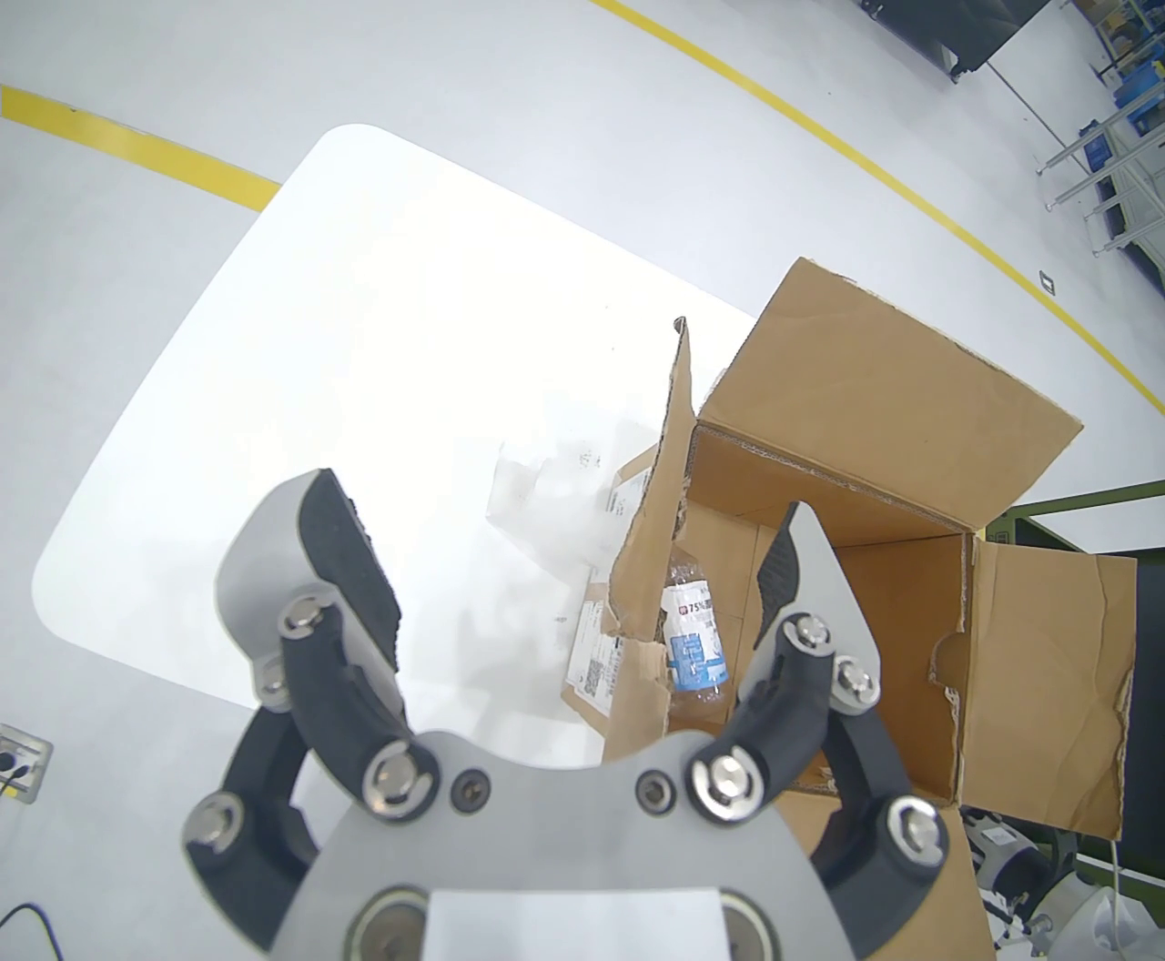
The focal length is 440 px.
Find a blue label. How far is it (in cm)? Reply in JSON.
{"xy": [693, 672], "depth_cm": 37.9}
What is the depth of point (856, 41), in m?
2.105
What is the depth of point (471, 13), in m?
1.369
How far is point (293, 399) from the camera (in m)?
0.396
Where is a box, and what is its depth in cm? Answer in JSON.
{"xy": [843, 405], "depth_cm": 30.8}
